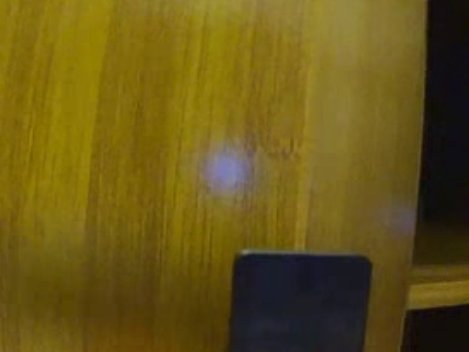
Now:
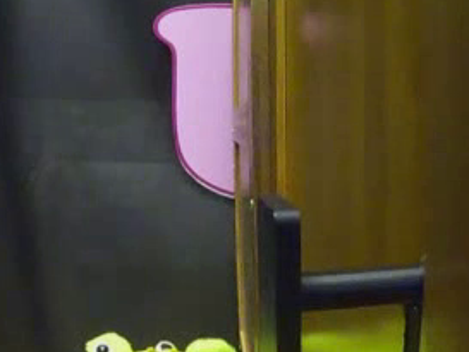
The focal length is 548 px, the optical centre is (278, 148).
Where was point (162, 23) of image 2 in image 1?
out of view
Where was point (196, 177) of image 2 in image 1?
out of view
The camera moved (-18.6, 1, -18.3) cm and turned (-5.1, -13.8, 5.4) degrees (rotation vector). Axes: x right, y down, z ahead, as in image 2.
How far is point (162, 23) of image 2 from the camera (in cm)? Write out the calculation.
In image 1: out of view, so can't triangulate
Depth by eye ≈ 65.8 cm
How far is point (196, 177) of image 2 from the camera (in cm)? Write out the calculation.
In image 1: out of view, so can't triangulate
Depth by eye ≈ 66.7 cm
